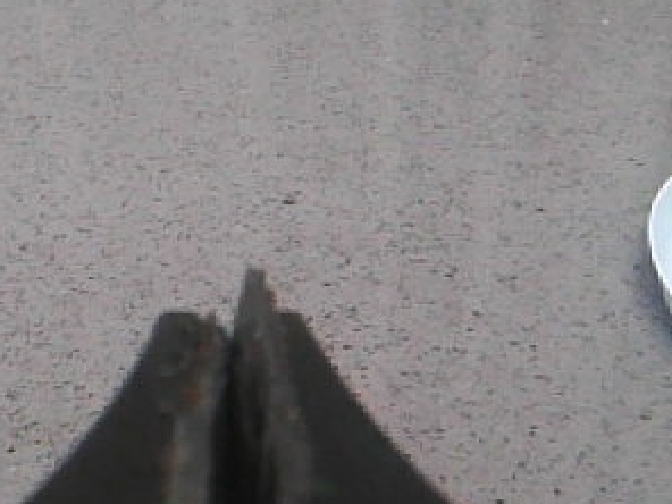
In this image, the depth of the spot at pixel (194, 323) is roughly 4.6 inches.
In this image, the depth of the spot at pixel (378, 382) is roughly 14.2 inches.
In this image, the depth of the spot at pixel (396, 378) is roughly 14.3 inches.
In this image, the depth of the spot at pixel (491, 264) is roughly 16.2 inches.
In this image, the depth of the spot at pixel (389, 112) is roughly 19.9 inches.
